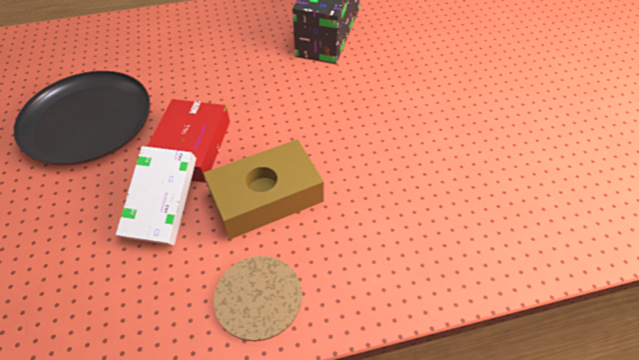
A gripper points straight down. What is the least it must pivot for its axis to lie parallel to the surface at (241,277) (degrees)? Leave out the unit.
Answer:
90
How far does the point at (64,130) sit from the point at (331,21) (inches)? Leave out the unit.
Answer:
15.1
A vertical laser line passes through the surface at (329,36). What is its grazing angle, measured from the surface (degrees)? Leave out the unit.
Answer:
0
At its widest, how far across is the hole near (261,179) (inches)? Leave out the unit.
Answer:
1.4
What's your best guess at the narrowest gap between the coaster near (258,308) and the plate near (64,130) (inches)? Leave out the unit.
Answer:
8.7
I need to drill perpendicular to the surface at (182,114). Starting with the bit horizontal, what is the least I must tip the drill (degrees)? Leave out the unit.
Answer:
90
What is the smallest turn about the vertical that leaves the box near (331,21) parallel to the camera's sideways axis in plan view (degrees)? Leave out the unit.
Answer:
74
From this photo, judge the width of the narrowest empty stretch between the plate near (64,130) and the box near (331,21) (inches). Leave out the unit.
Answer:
8.6
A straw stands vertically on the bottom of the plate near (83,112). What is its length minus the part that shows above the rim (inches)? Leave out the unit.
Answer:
0.6
